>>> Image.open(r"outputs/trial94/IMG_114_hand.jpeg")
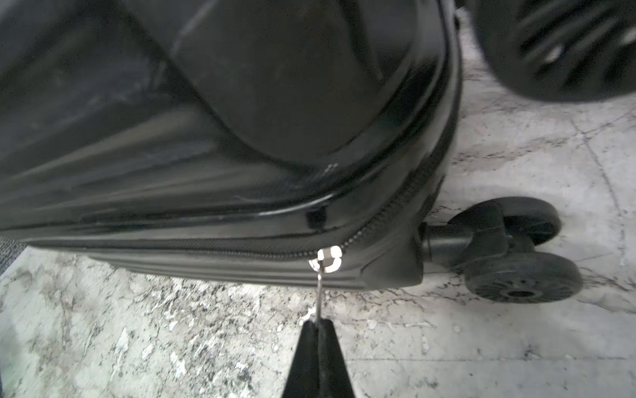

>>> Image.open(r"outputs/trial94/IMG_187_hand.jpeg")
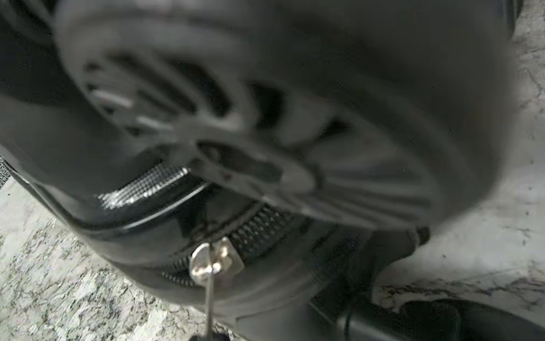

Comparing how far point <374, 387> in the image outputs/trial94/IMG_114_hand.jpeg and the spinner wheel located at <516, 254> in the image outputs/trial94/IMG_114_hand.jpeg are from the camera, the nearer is the spinner wheel located at <516, 254> in the image outputs/trial94/IMG_114_hand.jpeg.
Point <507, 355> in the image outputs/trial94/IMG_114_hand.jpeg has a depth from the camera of 15.3 cm.
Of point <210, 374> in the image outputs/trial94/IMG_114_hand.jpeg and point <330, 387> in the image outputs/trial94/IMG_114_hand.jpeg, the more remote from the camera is point <210, 374> in the image outputs/trial94/IMG_114_hand.jpeg.
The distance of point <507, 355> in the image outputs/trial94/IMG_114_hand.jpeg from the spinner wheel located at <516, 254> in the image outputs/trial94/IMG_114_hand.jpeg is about 6.5 cm.
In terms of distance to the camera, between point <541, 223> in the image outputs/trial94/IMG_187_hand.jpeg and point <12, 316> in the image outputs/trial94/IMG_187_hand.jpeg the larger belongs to point <12, 316> in the image outputs/trial94/IMG_187_hand.jpeg.
